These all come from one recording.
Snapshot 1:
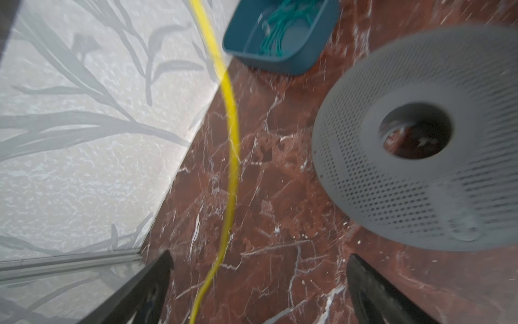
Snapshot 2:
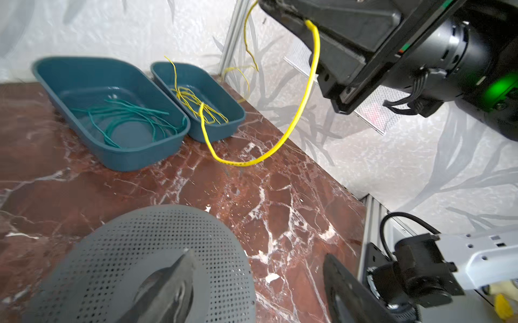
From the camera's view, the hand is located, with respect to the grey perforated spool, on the right.
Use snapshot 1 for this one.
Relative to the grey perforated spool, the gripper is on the left.
